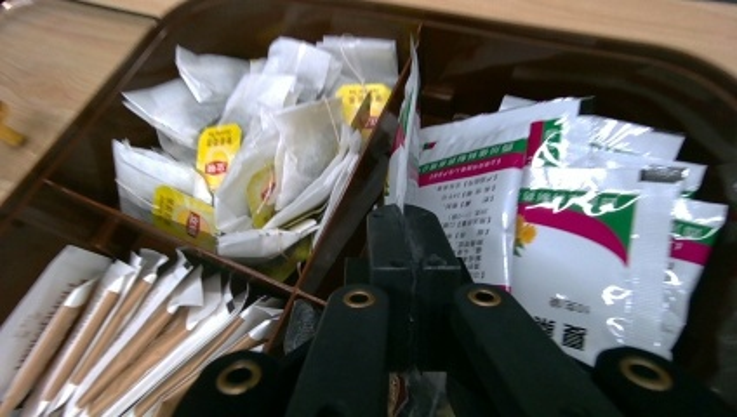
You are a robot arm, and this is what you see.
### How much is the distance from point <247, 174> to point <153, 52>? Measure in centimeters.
It's about 9.2 centimeters.

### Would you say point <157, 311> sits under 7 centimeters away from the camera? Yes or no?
No.

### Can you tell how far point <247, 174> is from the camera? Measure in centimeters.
Its depth is about 15.0 centimeters.

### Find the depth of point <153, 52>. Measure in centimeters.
Roughly 18.4 centimeters from the viewpoint.

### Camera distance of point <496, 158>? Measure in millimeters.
It's 148 millimeters away.

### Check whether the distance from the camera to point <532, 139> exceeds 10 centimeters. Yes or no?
Yes.

